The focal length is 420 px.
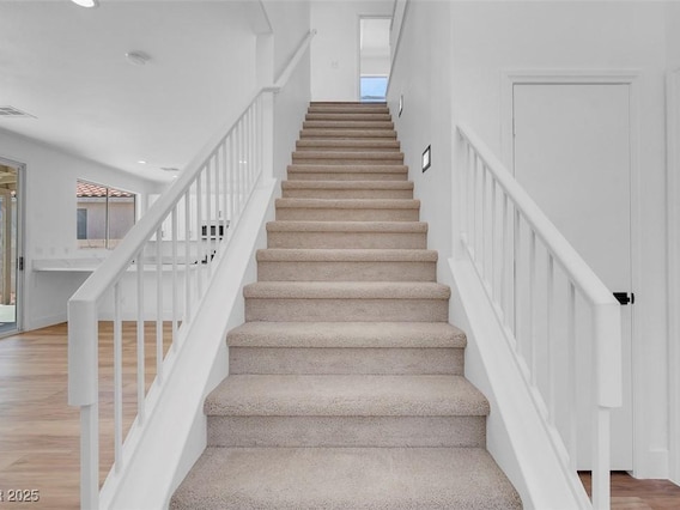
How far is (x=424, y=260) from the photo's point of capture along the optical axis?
2.36 m

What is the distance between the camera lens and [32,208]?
19.0ft

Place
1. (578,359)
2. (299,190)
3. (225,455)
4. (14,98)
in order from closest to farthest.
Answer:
1. (225,455)
2. (578,359)
3. (299,190)
4. (14,98)

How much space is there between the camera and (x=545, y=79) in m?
2.12

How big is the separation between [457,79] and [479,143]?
576 millimetres

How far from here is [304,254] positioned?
236cm

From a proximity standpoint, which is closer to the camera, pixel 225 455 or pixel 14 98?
pixel 225 455

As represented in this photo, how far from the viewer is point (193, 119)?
5.20m

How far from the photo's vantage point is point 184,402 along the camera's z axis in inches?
57.1

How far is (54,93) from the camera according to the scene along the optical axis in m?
4.27

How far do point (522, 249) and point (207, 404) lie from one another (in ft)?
5.34

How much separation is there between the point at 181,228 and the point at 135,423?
631 cm

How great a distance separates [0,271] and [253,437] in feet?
18.5

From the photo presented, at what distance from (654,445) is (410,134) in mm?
2641

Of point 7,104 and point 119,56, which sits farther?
point 7,104

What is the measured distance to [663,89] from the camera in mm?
2106

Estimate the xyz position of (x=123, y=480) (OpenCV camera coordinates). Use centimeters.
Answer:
(-61, 64, 121)

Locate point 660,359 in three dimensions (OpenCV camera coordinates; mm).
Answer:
(1653, 540, 2091)

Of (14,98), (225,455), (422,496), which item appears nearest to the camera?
(422,496)

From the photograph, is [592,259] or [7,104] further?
[7,104]

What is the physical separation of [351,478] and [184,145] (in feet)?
19.6

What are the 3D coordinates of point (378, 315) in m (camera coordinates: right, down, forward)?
(0.20, 0.30, 2.08)

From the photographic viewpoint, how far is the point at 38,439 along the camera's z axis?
7.75 feet
